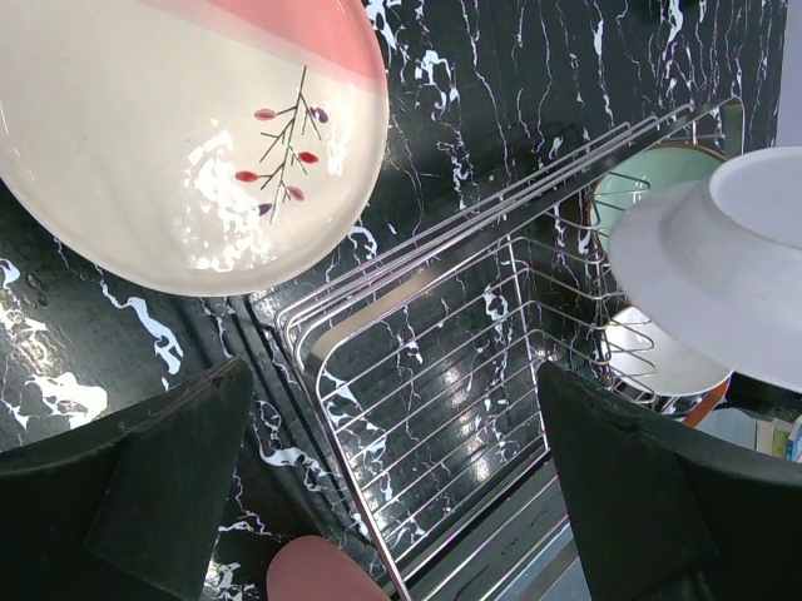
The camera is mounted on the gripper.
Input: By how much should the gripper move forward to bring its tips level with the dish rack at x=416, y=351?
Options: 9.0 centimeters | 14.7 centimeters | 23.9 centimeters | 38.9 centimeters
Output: 14.7 centimeters
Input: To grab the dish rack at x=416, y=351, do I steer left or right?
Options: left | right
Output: right
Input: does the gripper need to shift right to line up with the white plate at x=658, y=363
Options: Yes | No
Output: Yes
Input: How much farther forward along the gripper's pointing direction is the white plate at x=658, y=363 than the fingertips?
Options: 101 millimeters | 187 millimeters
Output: 187 millimeters
